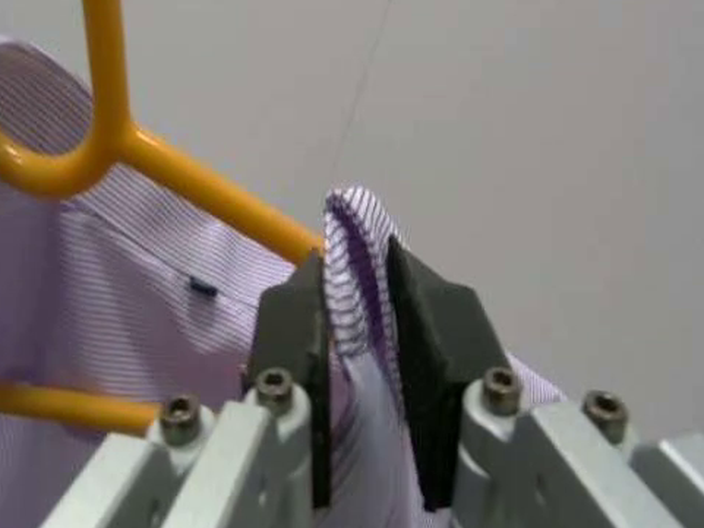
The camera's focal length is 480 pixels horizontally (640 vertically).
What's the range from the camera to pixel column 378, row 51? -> 0.577 m.
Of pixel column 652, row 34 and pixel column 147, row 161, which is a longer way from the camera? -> Pixel column 652, row 34.
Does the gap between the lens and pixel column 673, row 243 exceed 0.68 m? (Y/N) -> N.
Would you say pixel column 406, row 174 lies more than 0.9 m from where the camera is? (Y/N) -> N.
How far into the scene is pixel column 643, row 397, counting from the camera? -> 0.526 m.
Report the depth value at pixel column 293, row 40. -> 0.596 m.
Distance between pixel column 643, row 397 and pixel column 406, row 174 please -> 0.313 m.
